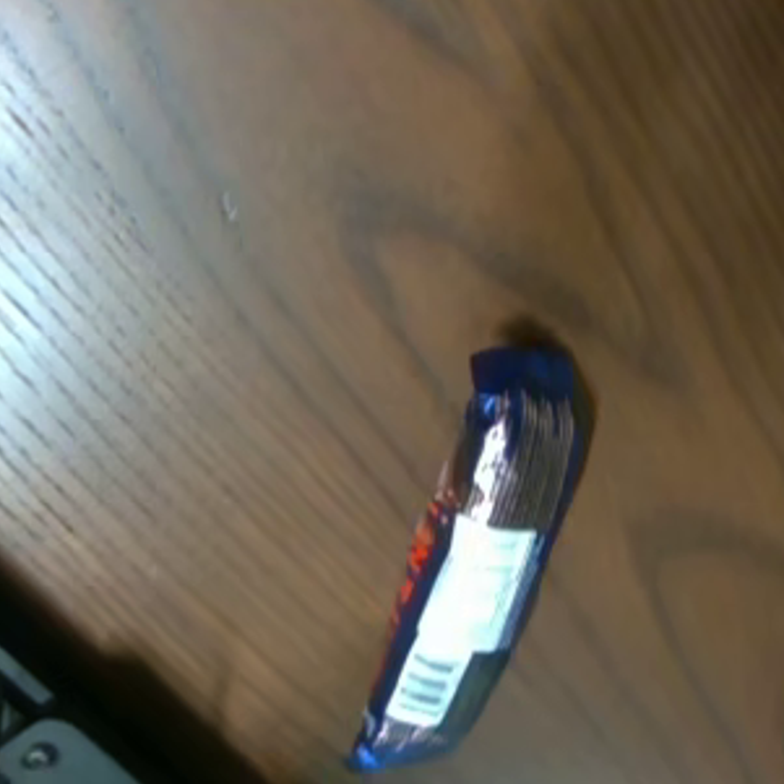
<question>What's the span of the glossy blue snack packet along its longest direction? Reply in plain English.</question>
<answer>Measured end to end, the glossy blue snack packet is approximately 13.8 cm.</answer>
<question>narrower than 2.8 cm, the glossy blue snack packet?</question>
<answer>No.</answer>
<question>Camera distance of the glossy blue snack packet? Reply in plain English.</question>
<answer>The distance from the camera to the glossy blue snack packet comes out to 23.5 cm.</answer>
